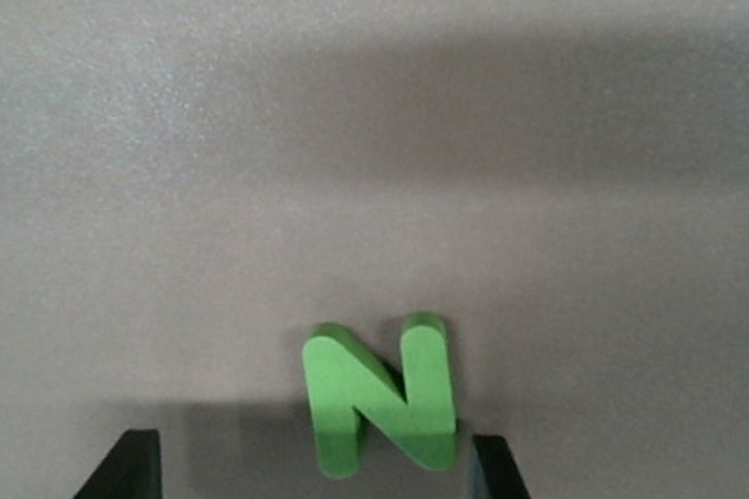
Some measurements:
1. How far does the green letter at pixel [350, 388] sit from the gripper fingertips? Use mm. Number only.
30
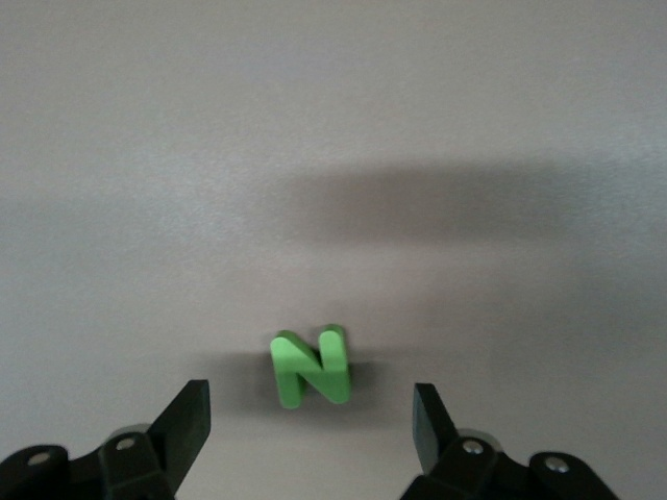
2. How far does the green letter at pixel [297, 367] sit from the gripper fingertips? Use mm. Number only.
17
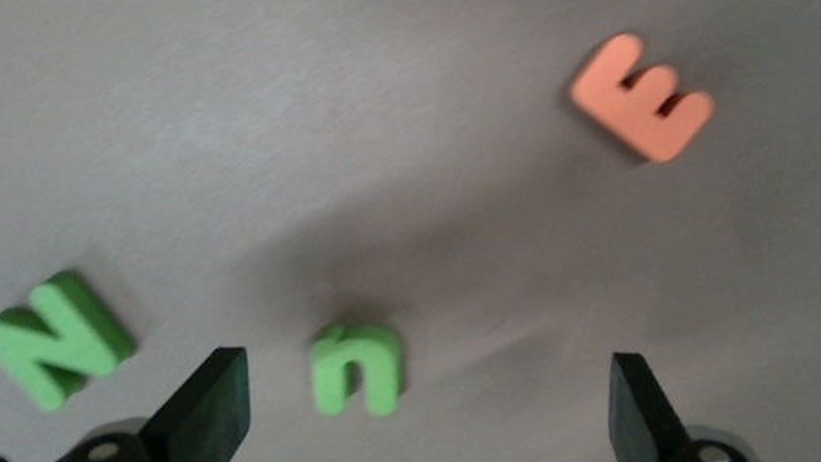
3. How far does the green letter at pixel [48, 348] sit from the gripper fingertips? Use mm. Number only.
108
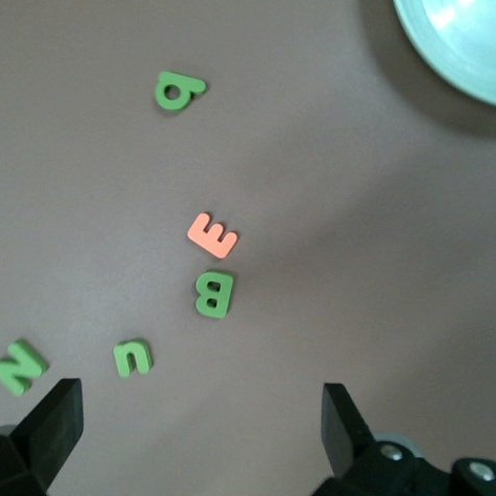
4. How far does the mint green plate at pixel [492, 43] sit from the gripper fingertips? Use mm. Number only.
291
